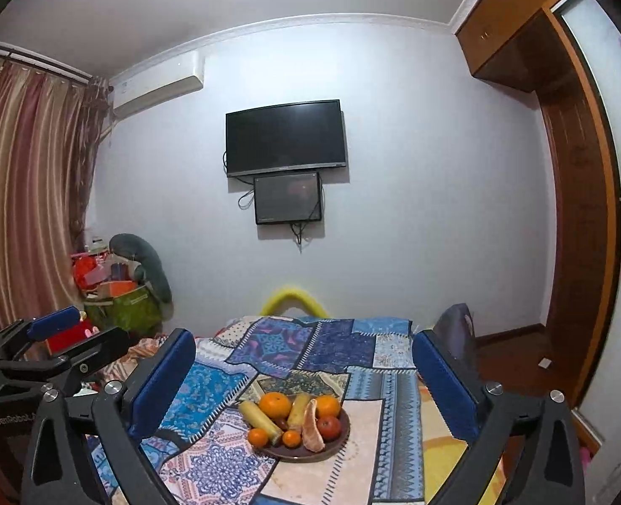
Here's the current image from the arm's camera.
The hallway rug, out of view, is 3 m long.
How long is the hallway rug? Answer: 3 m long
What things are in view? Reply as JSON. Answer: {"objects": ["wall-mounted screen", "smaller dark panel", "air conditioner", "curtain", "patchwork bedspread", "plate of fruit", "green bag", "wooden door frame", "gripper"]}
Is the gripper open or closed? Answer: The gripper is open, with its blue pads far apart.
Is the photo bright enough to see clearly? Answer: Yes, the room is evenly lit and the main objects are easy to see.
What's the distance from my viewpoint to the point at (476, 312) (meters)? Format: JSON Answer: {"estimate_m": 1.563}
